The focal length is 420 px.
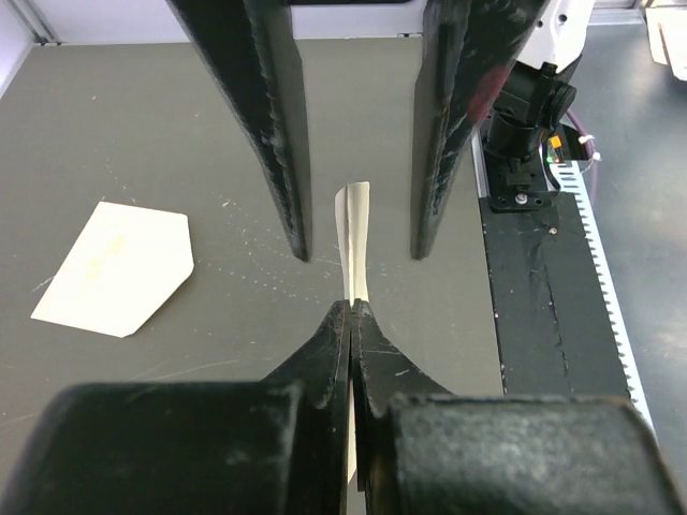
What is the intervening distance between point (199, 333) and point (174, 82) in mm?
418

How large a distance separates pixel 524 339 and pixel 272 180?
379 mm

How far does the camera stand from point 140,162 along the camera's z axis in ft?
1.854

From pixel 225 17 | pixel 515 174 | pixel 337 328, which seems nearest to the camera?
pixel 225 17

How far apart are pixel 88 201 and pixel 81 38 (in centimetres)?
43.3

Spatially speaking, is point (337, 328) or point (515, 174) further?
point (515, 174)

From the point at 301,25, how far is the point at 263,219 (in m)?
0.411

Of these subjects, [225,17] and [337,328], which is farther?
[337,328]

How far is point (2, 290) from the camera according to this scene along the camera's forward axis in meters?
0.480

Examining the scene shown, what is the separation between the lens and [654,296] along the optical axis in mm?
435

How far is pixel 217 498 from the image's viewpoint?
1.24 inches

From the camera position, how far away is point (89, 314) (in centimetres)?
45.8

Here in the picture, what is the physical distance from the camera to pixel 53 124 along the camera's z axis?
1.998ft

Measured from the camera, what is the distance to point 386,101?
1.966ft

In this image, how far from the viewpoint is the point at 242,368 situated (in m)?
0.424

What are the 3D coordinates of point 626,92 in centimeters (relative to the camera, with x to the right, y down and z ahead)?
(38.8, -23.1, 58.0)

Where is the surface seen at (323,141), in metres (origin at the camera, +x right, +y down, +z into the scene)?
(-0.034, -0.158, 0.568)

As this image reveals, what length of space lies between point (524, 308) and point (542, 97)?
213 mm

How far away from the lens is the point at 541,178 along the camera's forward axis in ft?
1.665

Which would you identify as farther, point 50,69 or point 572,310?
point 50,69

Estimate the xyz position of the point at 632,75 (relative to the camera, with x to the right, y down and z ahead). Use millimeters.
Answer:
(408, -262, 596)

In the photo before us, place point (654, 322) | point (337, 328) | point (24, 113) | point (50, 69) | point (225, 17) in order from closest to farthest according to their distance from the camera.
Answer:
point (225, 17), point (337, 328), point (654, 322), point (24, 113), point (50, 69)

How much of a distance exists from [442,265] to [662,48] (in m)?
0.502
